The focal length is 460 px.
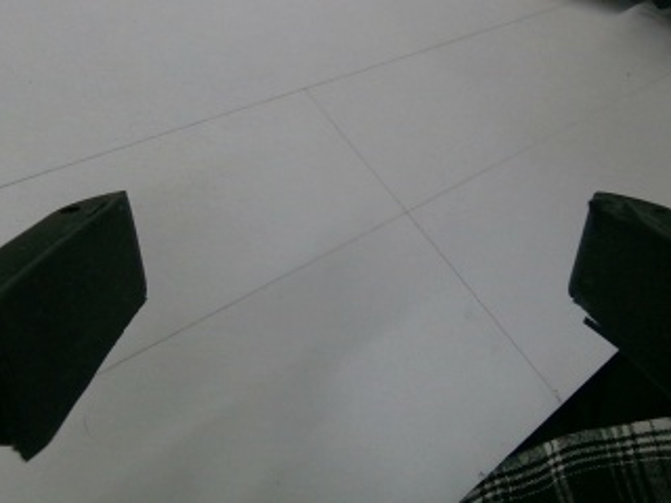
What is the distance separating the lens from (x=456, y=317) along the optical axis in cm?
20.3

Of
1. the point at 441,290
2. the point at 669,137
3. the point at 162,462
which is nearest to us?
the point at 162,462

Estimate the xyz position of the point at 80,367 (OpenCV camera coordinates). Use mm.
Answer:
(-42, 19, 73)

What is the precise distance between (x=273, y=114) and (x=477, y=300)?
0.139 meters

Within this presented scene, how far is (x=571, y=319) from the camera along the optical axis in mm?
216

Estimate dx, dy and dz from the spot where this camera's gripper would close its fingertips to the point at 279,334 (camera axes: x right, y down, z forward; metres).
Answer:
(-0.024, 0.038, 0.074)

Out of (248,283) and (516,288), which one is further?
(516,288)

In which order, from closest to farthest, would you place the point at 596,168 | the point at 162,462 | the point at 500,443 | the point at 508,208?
the point at 162,462 < the point at 500,443 < the point at 508,208 < the point at 596,168

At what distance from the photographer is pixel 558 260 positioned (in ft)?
0.760

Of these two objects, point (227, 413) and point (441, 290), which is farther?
point (441, 290)

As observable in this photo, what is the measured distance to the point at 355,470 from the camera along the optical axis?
6.41 inches

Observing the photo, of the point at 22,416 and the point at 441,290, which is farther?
the point at 441,290

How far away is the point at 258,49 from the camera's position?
0.857 ft

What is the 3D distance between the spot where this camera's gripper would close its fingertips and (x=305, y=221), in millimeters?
105

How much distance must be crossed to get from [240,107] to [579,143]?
204 millimetres

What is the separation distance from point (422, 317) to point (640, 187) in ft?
0.572

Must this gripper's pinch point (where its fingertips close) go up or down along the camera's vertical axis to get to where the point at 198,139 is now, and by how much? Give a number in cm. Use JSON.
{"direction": "up", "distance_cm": 5.0}

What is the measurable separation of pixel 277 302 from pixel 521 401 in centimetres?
10.9

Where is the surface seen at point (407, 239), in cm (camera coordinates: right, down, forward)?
(3.4, -0.5, 21.8)

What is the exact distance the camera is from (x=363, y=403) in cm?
17.5

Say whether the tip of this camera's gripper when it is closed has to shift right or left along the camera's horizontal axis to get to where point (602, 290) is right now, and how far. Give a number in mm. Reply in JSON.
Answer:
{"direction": "right", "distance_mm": 47}

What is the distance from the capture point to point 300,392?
172mm

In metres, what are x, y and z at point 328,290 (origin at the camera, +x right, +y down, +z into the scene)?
(-0.003, 0.017, 0.196)

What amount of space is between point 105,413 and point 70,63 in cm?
17.6

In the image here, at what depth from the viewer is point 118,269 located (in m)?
0.083

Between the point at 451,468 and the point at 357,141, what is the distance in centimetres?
16.0

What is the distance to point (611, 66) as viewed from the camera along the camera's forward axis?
13.01 inches
